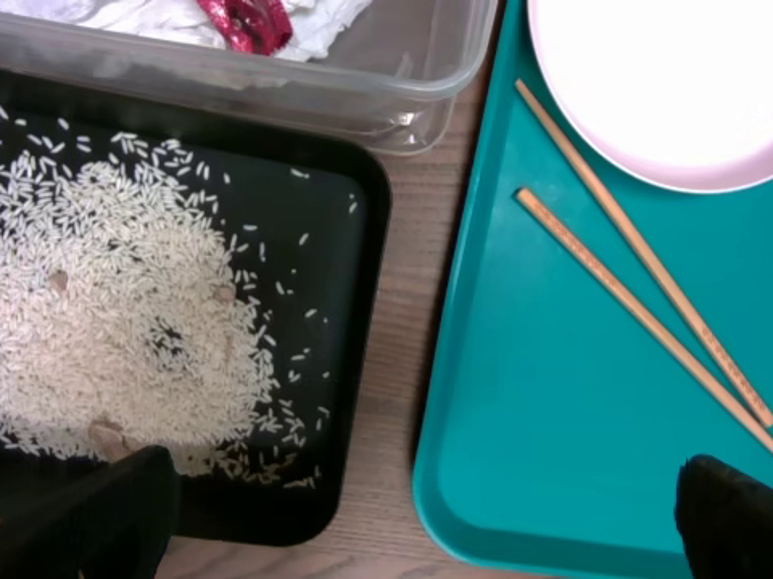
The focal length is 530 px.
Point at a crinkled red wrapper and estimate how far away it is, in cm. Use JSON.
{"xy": [247, 26], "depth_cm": 22.4}
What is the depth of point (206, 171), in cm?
25.7
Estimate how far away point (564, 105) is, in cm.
26.4
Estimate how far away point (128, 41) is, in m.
0.153
